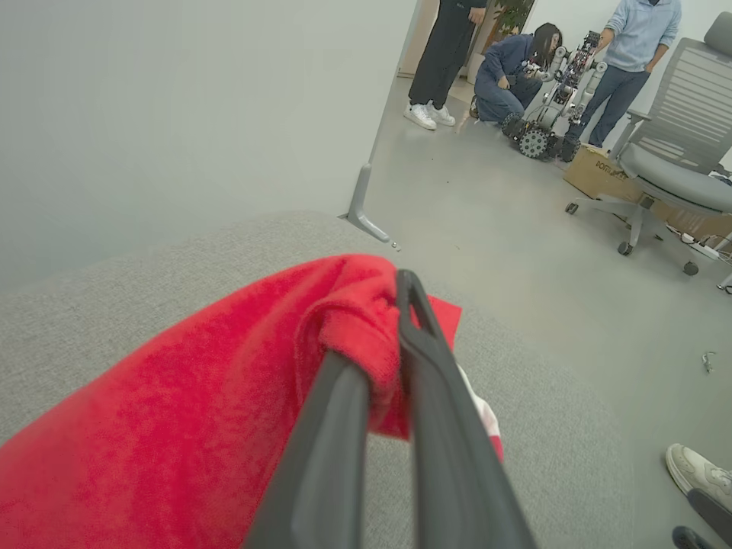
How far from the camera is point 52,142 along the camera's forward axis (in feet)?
1.54

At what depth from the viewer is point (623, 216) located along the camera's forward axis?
6.872ft

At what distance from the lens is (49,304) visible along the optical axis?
282 mm

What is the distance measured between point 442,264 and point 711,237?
208.2cm

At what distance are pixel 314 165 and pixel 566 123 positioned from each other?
2.85 meters

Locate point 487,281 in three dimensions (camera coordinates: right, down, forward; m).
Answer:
(0.416, 0.024, 1.273)

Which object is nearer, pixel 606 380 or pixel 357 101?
pixel 357 101

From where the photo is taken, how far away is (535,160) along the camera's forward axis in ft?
9.21

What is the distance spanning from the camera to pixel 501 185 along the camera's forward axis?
2.12m

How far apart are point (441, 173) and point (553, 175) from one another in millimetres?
1084

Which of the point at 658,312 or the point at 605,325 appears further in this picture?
the point at 658,312

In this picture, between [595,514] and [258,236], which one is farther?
[258,236]

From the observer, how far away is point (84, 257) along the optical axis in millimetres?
588

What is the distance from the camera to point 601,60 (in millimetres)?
2704

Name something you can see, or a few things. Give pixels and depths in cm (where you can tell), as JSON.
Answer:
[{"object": "office chair", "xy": [682, 153], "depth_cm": 173.4}, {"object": "shoe", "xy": [701, 469], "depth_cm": 74.2}, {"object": "garment", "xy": [347, 320]}, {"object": "cardboard box", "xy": [598, 171], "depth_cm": 227.2}]

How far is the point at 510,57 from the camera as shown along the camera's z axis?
2.96 metres

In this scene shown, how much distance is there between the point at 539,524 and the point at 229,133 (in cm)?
69.7

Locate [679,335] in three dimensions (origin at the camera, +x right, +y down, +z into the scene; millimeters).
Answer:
(1149, 224, 1316)
